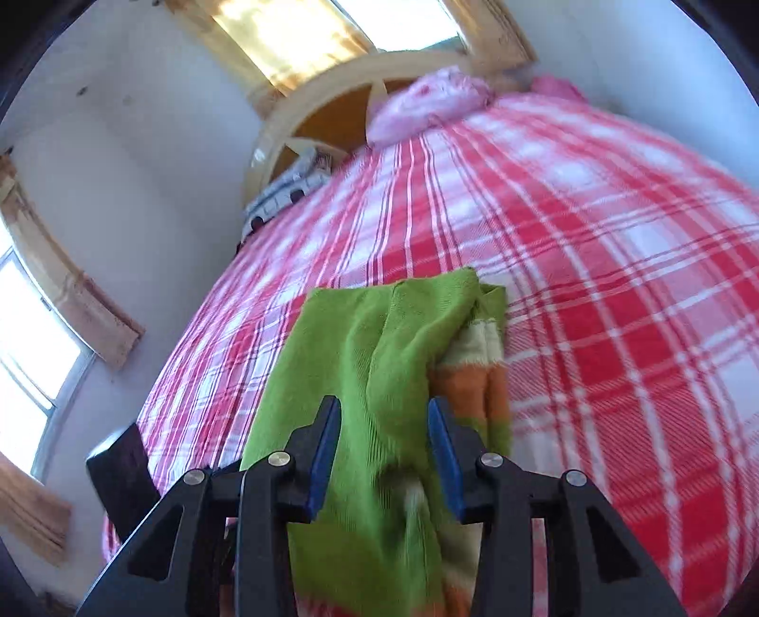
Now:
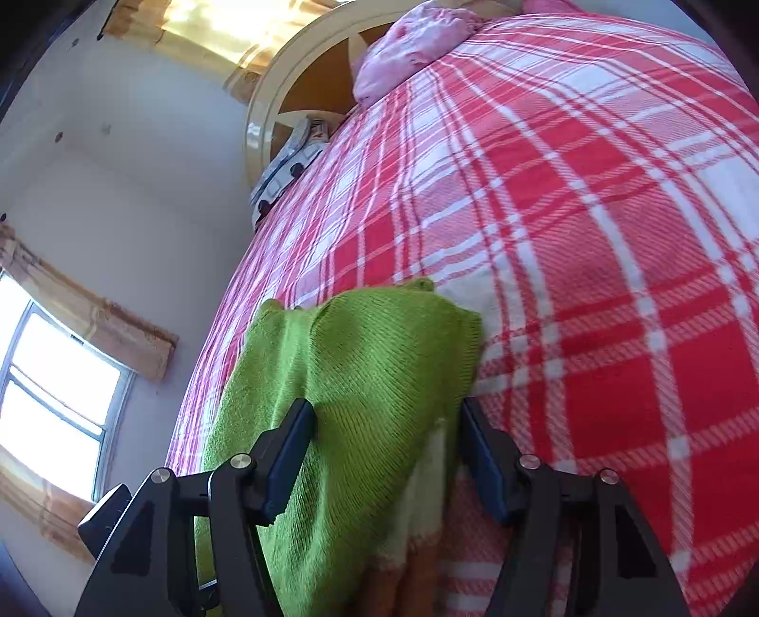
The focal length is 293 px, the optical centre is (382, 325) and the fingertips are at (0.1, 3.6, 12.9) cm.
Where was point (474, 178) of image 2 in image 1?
[495, 225]
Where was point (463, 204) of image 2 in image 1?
[488, 238]
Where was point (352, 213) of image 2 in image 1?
[389, 235]
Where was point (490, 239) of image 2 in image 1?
[507, 258]
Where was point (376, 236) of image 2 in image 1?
[419, 251]
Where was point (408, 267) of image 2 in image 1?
[452, 270]
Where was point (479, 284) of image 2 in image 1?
[503, 278]
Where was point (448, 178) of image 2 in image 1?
[478, 223]
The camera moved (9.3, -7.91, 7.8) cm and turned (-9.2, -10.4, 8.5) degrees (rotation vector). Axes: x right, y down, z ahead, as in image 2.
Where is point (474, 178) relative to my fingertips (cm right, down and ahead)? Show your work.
Match in image 1: (495, 225)
Lens distortion: too large to triangulate
Estimated depth ≈ 16.9 cm
Right of the camera ≈ 6.1 cm
Down from the camera ≈ -9.7 cm
Offset = (right, down, depth) - fingertips = (6.1, -9.7, 16.9) - (0.1, 3.6, 12.9) = (6.0, -13.3, 4.0) cm
Would closing now pinch that exact spot? no
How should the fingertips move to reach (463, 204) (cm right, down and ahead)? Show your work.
Match in image 1: (488, 238)
Lens distortion: too large to triangulate
Estimated depth ≈ 16.8 cm
Right of the camera ≈ 5.1 cm
Down from the camera ≈ -7.6 cm
Offset = (right, down, depth) - fingertips = (5.1, -7.6, 16.8) - (0.1, 3.6, 12.9) = (5.0, -11.2, 3.9) cm
Would closing now pinch that exact spot? no
